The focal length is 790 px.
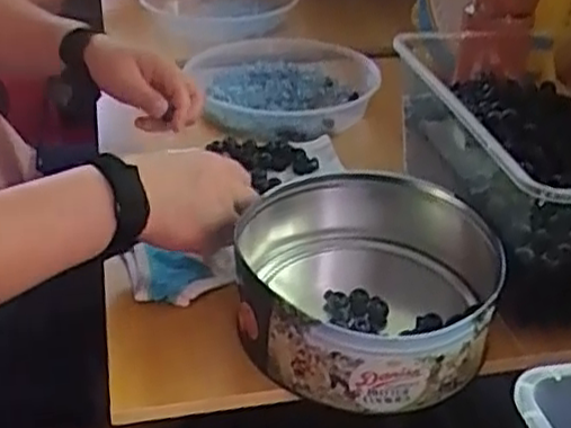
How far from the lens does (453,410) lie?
2.789ft

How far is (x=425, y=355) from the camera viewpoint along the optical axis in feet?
1.649

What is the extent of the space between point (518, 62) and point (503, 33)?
3.4 centimetres

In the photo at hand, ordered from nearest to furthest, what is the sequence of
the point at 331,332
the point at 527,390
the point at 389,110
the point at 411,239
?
the point at 527,390 < the point at 331,332 < the point at 411,239 < the point at 389,110

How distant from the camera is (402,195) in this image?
0.621 meters

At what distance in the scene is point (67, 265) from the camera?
56.1 cm

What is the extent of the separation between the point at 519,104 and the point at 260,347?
341 millimetres

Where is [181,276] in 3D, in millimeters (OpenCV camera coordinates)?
(-86, 52, 650)

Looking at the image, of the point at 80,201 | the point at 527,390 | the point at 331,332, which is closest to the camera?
the point at 527,390

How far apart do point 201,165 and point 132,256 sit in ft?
0.303

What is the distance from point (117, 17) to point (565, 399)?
1.136m

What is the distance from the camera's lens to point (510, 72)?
0.814 meters

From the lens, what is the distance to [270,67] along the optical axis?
1006 millimetres

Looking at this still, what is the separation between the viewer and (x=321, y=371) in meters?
0.515

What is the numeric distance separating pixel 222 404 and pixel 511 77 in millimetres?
478

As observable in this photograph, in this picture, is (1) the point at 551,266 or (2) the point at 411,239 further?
(2) the point at 411,239

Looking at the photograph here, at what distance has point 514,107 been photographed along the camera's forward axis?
0.706 metres

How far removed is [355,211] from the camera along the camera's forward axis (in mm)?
651

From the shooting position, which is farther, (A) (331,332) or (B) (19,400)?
(B) (19,400)

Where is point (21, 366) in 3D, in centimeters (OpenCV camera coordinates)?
(-23.0, 13.3, 68.4)

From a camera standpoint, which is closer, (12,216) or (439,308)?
(12,216)

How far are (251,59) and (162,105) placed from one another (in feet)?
0.868

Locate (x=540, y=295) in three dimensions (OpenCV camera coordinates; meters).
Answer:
(0.182, 0.058, 0.563)
